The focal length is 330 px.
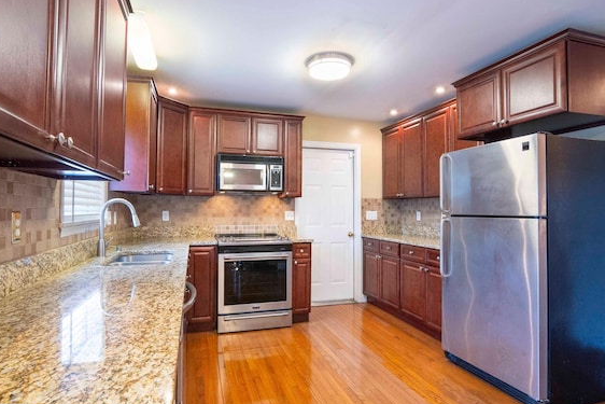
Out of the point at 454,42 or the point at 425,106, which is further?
the point at 425,106

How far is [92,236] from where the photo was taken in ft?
7.32

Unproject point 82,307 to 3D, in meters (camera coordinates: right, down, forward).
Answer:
(-0.77, 0.37, 1.12)

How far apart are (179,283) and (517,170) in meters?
2.16

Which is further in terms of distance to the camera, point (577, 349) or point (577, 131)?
point (577, 131)

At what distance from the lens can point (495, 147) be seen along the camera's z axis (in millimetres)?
2311

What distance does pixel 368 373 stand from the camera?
97.7 inches

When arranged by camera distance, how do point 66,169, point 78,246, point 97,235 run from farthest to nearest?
1. point 97,235
2. point 78,246
3. point 66,169

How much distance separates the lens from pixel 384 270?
12.7 feet

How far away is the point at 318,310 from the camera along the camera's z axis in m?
3.99

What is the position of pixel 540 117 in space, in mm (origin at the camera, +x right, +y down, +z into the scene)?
(1618, -572, 2243)

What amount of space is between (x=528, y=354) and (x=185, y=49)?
316 centimetres

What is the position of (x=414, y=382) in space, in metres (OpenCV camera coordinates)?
(0.80, 1.29, 2.36)

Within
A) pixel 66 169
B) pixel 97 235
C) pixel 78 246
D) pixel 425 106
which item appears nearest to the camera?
pixel 66 169

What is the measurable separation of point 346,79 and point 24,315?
285 cm

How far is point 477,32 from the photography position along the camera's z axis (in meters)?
2.24

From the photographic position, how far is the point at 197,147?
11.4 feet

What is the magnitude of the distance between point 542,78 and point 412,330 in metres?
2.49

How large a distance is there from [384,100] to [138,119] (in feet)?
8.28

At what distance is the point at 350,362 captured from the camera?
8.67 feet

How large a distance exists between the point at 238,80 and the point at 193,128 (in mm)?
792

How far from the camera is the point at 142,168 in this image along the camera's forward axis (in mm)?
2694

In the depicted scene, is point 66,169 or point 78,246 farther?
point 78,246
